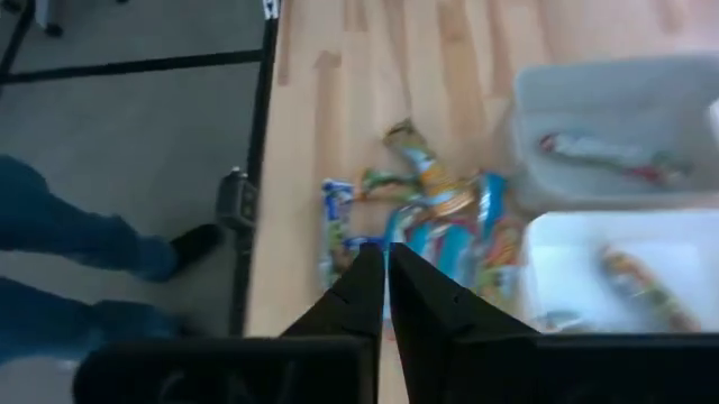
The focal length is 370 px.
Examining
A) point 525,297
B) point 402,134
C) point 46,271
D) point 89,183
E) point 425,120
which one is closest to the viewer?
point 525,297

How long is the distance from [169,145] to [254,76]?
45.5cm

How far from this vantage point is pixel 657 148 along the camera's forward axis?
1.277 ft

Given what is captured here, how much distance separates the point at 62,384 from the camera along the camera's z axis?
1189 millimetres

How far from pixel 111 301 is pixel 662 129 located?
4.046 ft

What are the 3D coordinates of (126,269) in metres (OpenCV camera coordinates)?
(-0.707, 0.216, 1.108)

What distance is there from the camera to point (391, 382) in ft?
1.13

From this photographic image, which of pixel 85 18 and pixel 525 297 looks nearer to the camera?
pixel 525 297

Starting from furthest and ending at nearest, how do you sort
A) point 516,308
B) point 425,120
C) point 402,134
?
1. point 425,120
2. point 402,134
3. point 516,308

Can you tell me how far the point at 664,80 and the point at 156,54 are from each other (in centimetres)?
189.9

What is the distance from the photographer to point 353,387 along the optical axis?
3.7cm

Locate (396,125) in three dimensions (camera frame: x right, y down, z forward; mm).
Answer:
(45, -88, 433)

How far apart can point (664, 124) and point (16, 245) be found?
1.14m

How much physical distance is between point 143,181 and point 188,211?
10.03 inches

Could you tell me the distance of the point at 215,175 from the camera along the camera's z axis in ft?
4.62

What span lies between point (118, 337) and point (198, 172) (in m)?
0.66

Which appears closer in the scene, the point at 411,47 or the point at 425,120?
the point at 425,120

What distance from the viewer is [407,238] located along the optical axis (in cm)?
37.9

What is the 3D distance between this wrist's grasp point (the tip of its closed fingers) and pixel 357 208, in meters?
0.31

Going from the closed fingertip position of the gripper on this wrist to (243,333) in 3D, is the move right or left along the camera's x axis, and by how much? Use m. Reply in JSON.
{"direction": "left", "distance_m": 0.129}

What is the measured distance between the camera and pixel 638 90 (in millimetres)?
387

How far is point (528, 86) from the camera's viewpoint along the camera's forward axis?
37.8 cm

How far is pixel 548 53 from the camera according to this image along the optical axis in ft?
1.54

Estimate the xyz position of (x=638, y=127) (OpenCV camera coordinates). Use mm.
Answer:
(312, -80, 403)

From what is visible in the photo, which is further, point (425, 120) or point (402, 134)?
point (425, 120)

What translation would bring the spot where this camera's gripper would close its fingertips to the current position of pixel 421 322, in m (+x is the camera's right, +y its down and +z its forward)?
(0.002, 0.006, -0.037)

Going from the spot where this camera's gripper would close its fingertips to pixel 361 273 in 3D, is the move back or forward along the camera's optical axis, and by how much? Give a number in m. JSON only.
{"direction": "back", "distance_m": 0.026}
